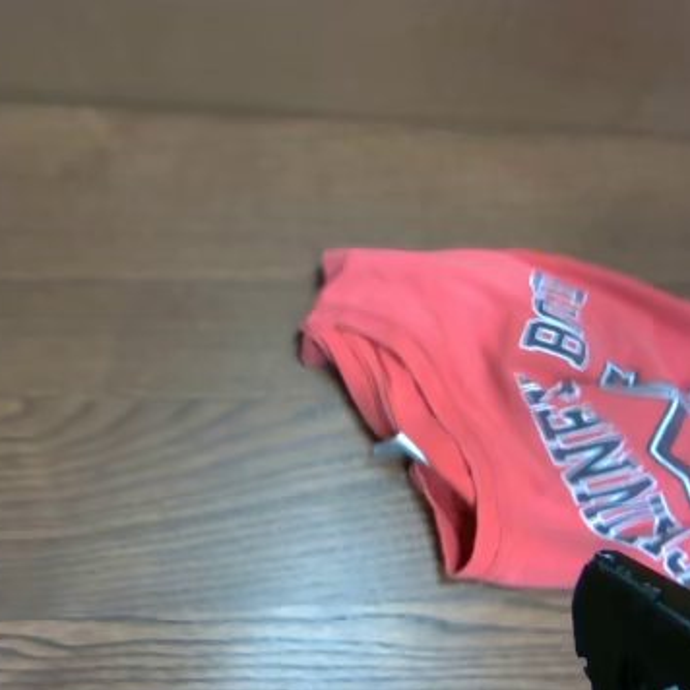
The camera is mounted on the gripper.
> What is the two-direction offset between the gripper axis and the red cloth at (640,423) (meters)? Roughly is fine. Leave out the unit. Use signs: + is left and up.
[-0.21, -0.13]
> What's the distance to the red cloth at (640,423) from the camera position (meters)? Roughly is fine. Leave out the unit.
0.37
